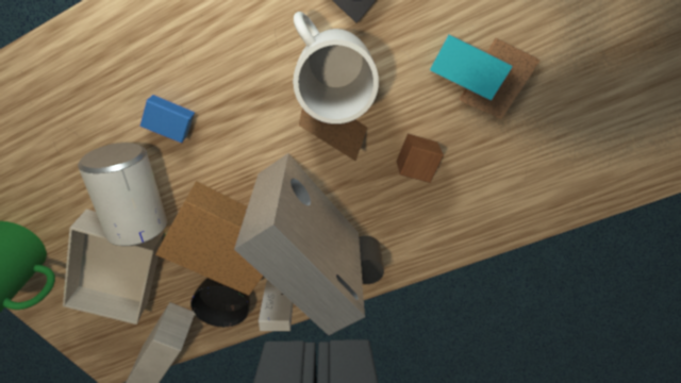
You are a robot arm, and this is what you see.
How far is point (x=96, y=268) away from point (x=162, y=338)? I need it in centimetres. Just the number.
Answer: 14
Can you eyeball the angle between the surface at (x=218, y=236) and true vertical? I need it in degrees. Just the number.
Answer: 90
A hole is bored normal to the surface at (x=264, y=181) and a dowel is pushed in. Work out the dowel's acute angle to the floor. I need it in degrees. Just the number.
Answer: 0
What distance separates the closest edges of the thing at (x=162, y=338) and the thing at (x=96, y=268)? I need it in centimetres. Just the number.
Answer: 3
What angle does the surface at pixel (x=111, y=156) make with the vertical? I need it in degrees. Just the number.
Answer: 0
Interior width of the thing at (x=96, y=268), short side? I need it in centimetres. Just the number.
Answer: 10
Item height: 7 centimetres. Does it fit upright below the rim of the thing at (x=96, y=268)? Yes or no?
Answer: No.
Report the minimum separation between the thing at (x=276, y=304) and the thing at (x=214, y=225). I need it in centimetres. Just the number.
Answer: 2
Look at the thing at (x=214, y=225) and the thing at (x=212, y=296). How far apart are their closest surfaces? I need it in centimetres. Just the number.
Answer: 2
